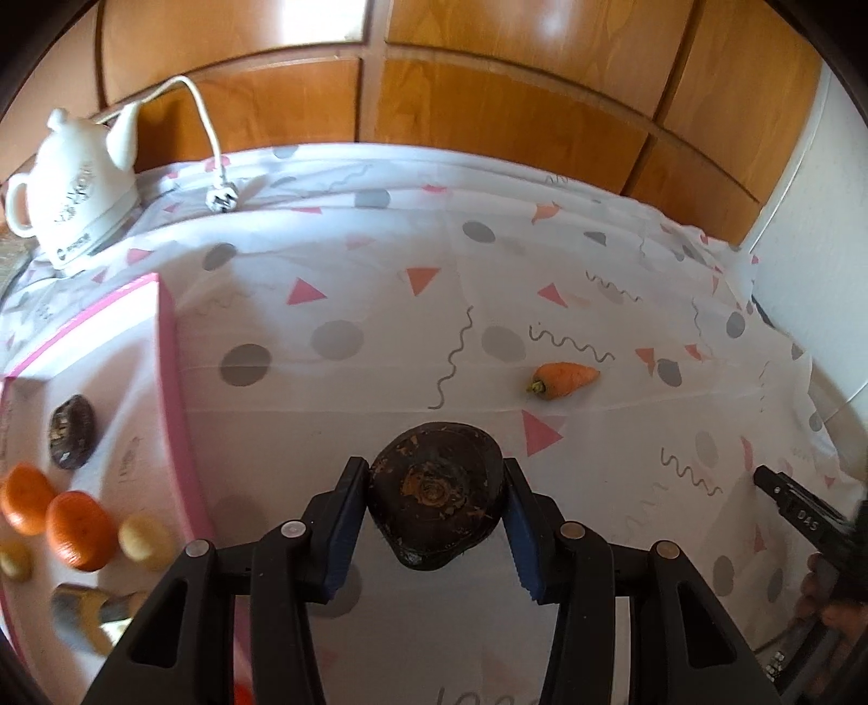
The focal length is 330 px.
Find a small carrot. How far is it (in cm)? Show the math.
Pixel: (565, 378)
Edge pixels: (562, 361), (564, 397)
Size in the image = sqrt((564 - 562)^2 + (397 - 361)^2) = 36 px
Physical size: about 2.0 cm
Distance = focal length * physical size / size in the image = 330 * 2.0 / 36 = 18.3 cm
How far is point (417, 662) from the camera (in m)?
0.099
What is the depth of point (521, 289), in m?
0.242
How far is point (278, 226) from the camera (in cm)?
22.7
